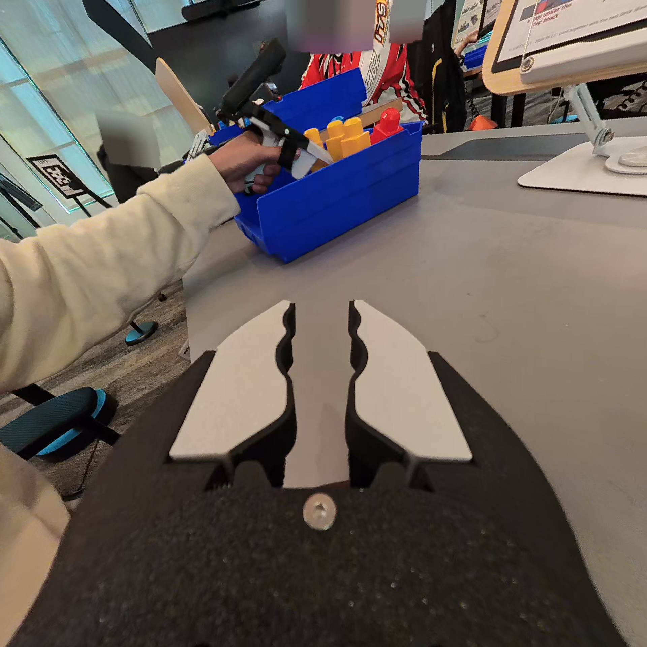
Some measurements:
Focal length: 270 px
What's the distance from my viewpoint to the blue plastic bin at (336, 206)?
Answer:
40.2cm.
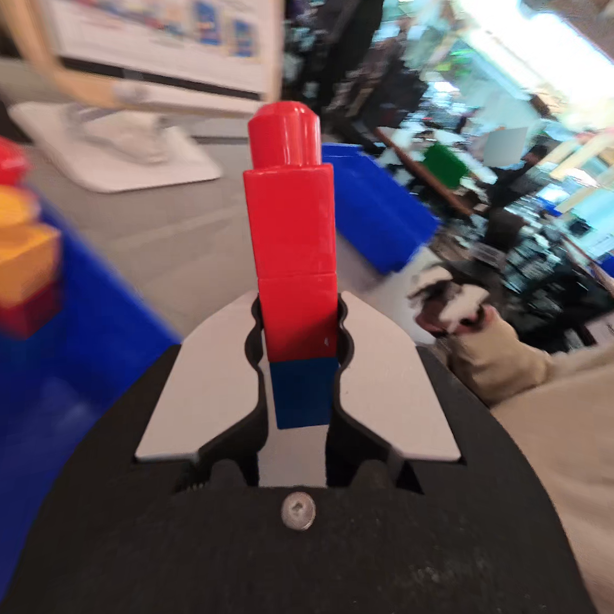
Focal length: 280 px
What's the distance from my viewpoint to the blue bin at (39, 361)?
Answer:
21.6cm.
